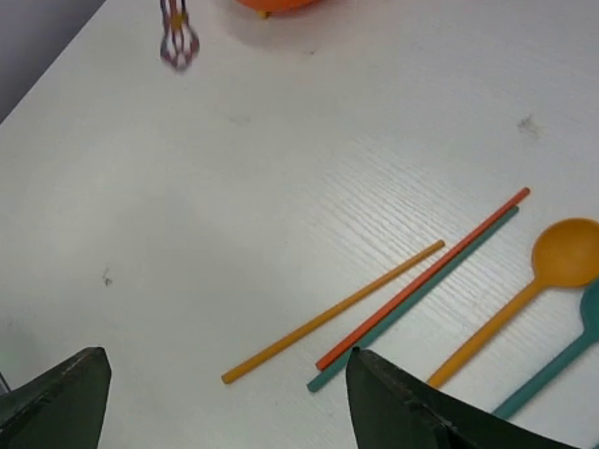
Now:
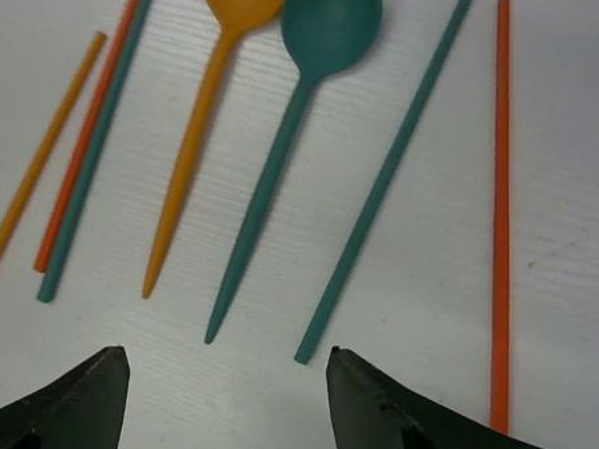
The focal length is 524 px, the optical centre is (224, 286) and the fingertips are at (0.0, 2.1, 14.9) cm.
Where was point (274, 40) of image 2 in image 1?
[573, 301]
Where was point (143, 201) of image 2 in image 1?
[422, 359]
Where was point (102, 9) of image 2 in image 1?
[450, 229]
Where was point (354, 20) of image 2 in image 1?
out of view
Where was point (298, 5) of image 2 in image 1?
out of view
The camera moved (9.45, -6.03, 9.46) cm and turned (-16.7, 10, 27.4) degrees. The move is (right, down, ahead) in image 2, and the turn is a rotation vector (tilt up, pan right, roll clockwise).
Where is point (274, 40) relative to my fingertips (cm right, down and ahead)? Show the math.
Match in image 1: (573, 301)
Lens distortion: small
Without the rotation = (573, 301) rotated by (16.7, -10, -27.4) degrees = (410, 14)
Parallax in x = 410 - 274 = 136 px
Pixels from centre = 410 - 224 = 186 px
Depth = (focal length · move right - pixels from centre · move ahead) / parallax = (524 · 9.45 - 186 · 9.46) / 136 = (4951.8 - 1759.56) / 136 = 3192.24 / 136 = 23.5 cm
Right of the camera = (x - centre x) · depth / focal length = (274 - 224) · 23.5 / 524 = 2.2 cm
Down from the camera = (y - centre y) · depth / focal length = (40 - 286) · 23.5 / 524 = -11.0 cm
Offset = (right, down, depth) - fingertips = (2.2, -11.0, 23.5) - (0.0, 2.1, 14.9) = (2.2, -13.1, 8.6) cm
Would the fingertips close on that exact spot? no
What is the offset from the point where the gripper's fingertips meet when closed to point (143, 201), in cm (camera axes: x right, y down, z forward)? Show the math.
Match in image 1: (422, 359)
Lens distortion: small
Without the rotation = (422, 359) rotated by (16.7, -10, -27.4) degrees = (304, 134)
Parallax in x = 304 - 143 = 161 px
Pixels from centre = 304 - 224 = 80 px
Depth = (focal length · move right - pixels from centre · move ahead) / parallax = (524 · 9.45 - 80 · 9.46) / 161 = (4951.8 - 756.8) / 161 = 4195 / 161 = 26.1 cm
Right of the camera = (x - centre x) · depth / focal length = (143 - 224) · 26.1 / 524 = -4.0 cm
Down from the camera = (y - centre y) · depth / focal length = (201 - 286) · 26.1 / 524 = -4.2 cm
Offset = (right, down, depth) - fingertips = (-4.0, -4.2, 26.1) - (0.0, 2.1, 14.9) = (-4.0, -6.3, 11.2) cm
Would the fingertips close on that exact spot? no
